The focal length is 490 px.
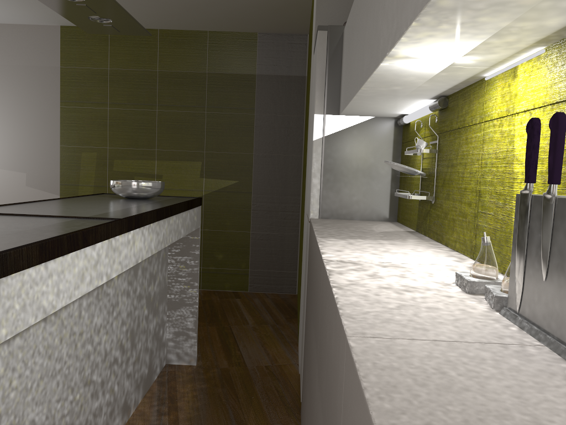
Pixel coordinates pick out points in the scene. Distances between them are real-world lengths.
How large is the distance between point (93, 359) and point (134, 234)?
23.9 inches

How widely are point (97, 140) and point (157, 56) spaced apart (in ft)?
3.59

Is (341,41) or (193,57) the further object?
(193,57)

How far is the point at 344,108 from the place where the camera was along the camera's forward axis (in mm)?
2318

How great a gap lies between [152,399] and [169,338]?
1.79ft

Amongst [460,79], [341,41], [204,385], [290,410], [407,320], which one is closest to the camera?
[407,320]

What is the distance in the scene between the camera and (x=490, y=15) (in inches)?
35.6

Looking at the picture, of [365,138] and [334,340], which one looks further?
[365,138]

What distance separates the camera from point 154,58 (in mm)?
5161

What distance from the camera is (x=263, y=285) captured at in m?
5.33

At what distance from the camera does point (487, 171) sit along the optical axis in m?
1.41

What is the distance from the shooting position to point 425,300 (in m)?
0.98

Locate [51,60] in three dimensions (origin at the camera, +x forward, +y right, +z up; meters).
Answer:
(5.19, -2.45, 1.61)

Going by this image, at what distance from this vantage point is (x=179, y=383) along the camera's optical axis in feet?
9.90

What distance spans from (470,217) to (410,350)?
95cm

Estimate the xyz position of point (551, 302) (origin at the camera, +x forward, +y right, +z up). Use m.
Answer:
(0.75, 0.41, -0.14)

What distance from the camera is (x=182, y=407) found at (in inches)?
107

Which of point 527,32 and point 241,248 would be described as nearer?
point 527,32

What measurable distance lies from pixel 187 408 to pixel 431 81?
2.14 m

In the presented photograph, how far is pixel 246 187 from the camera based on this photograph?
525cm

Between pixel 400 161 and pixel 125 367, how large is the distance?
5.80ft

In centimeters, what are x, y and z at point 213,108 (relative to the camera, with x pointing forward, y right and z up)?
(519, -74, 110)

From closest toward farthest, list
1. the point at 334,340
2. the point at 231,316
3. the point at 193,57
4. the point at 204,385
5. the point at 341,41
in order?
the point at 334,340
the point at 341,41
the point at 204,385
the point at 231,316
the point at 193,57
